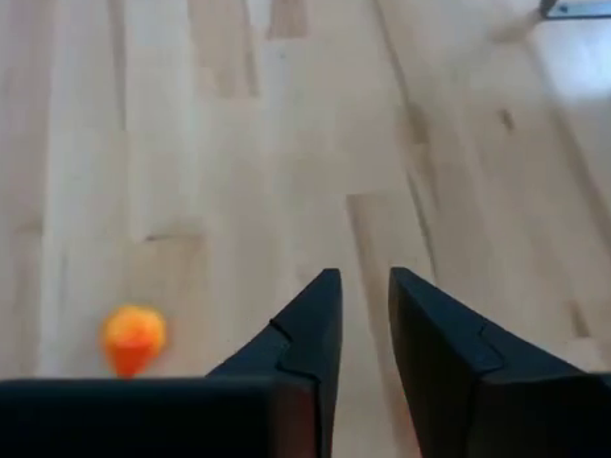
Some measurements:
- Robot, how far up or down in your own frame do you need to shift to line up with the pear in centimetres?
- Down 7.0 centimeters.
- What is the depth gap between the gripper fingertips and the pear, along the approach direction only in centimetres?
- 7.6 centimeters.
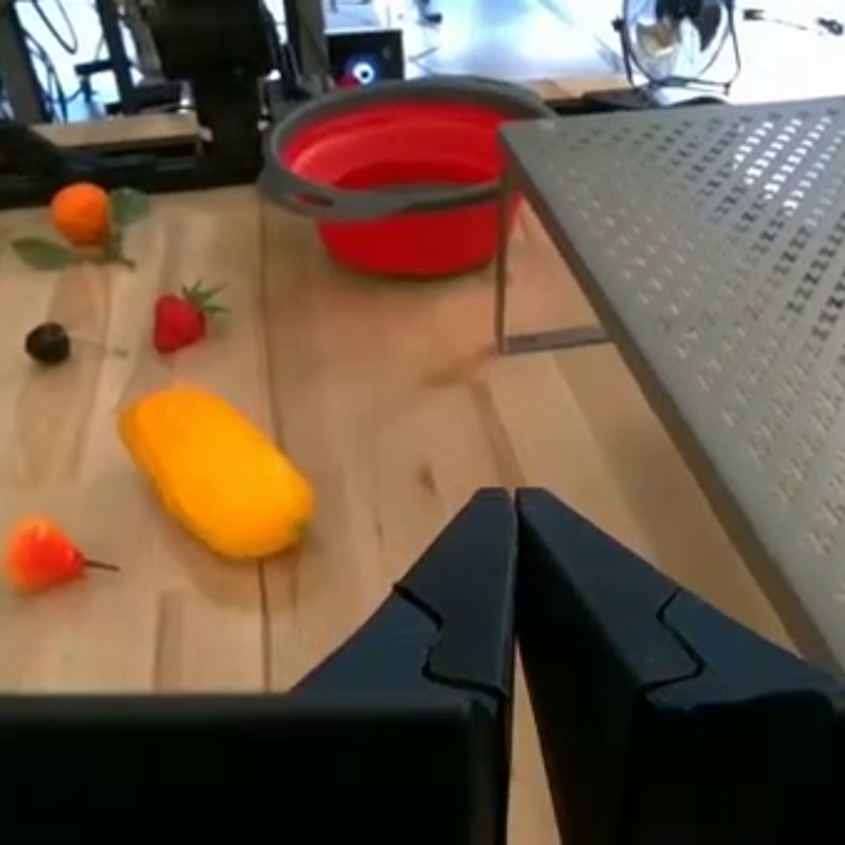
- What is the depth gap between the gripper fingertips and the orange fruit at x=217, y=470, along the approach direction only in centimetres?
- 22.3 centimeters.
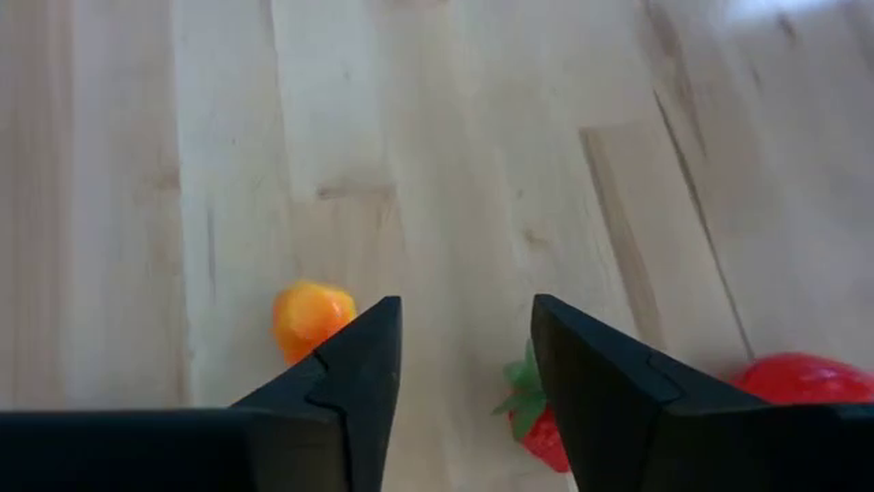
- What is the depth gap between the gripper fingertips and the pear at x=312, y=317, along the approach direction only in centimetres?
- 3.7 centimeters.
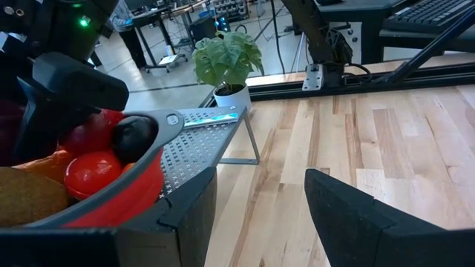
- What is the depth gap between the gripper fingertips and the kiwi at x=27, y=196, along the approach direction only in centimetres?
- 7.0 centimeters.
